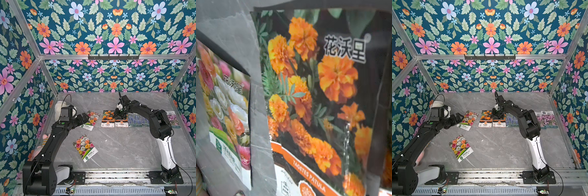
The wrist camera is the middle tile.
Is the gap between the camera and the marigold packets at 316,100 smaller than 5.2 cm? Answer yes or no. no
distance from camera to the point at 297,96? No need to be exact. 12 cm
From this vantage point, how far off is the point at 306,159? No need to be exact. 13 cm
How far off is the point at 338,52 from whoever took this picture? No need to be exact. 9 cm
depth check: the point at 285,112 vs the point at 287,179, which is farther the point at 287,179
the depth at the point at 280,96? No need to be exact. 14 cm
